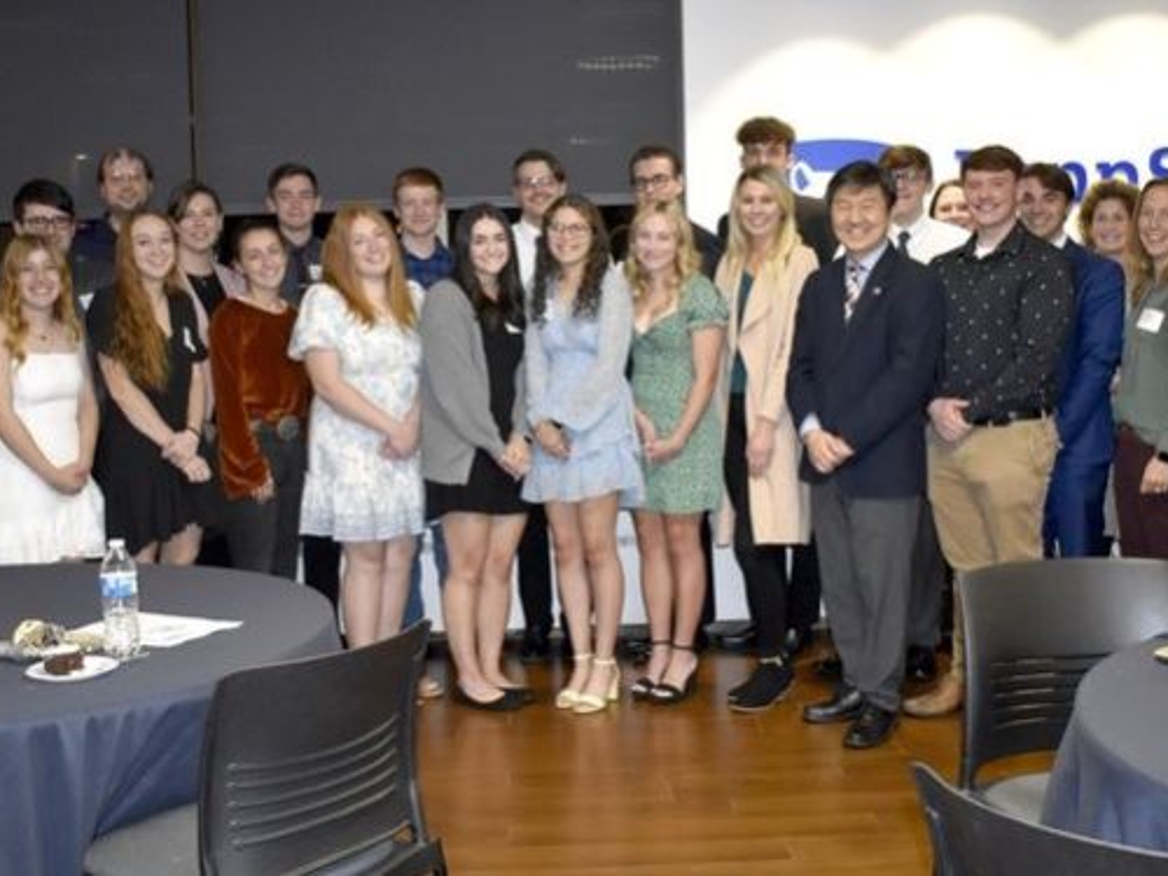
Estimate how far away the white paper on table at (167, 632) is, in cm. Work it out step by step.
Opposite edges: (71, 632), (242, 621)
Real size ≈ 32.8 cm
Size in the image = √((242 − 71)² + (632 − 621)²) = 171 px
Focal length ≈ 1560 px
Distance from the camera = focal length × real size / size in the image = 1560 × 32.8 / 171 = 299.2 cm
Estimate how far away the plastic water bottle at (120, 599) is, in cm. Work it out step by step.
Opposite edges: (116, 538), (122, 660)
Real size ≈ 22.4 cm
Size in the image = √((122 − 116)² + (660 − 538)²) = 122 px
Distance from the camera = focal length × real size / size in the image = 1560 × 22.4 / 122 = 286.4 cm
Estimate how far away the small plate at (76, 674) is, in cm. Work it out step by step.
Opposite edges: (24, 675), (121, 662)
Real size ≈ 17.0 cm
Size in the image = √((121 − 24)² + (675 − 662)²) = 98 px
Distance from the camera = focal length × real size / size in the image = 1560 × 17.0 / 98 = 270.6 cm
